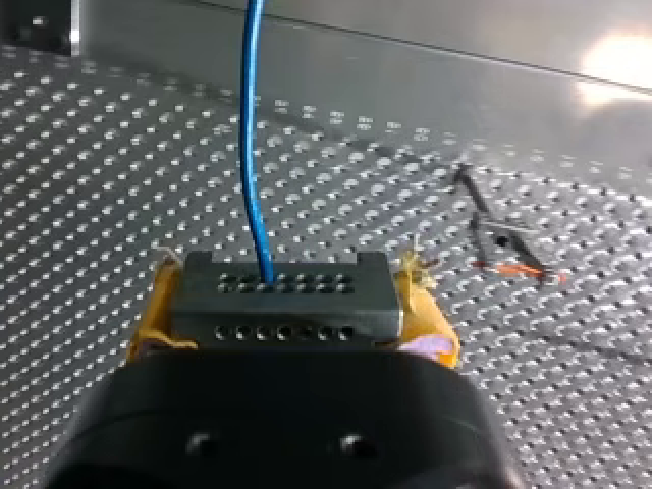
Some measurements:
At what distance from the camera does the spot at pixel (593,416) appear? (in cm) Roughly is fine. Leave out the unit. 51
Is the tabletop at pixel (58,204) farther from the camera than the spot at pixel (579,56), or is it the other way around? tabletop at pixel (58,204)
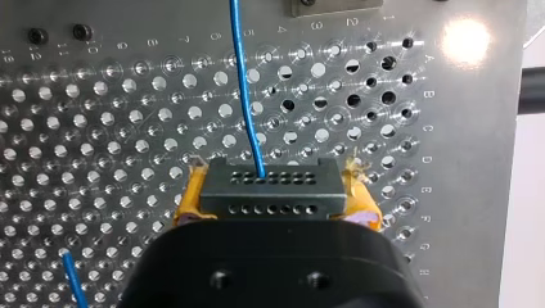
At what distance from the camera does the dark connector at pixel (270,184) appear? (in cm) Roughly is fine. Leave out the unit. 11
